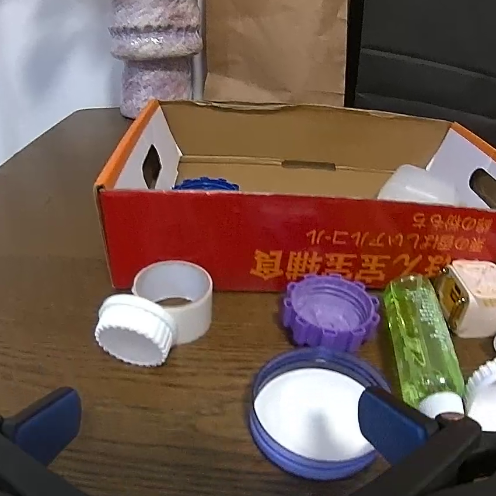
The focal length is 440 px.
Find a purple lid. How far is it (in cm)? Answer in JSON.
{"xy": [329, 312], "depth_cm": 24.0}
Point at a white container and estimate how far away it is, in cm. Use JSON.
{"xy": [417, 189], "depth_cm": 31.4}
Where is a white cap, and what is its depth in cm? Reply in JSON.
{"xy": [135, 329], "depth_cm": 20.1}
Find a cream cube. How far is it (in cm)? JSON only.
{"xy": [478, 297], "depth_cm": 22.8}
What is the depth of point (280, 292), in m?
0.277
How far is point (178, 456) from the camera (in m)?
0.184
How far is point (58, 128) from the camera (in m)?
0.583
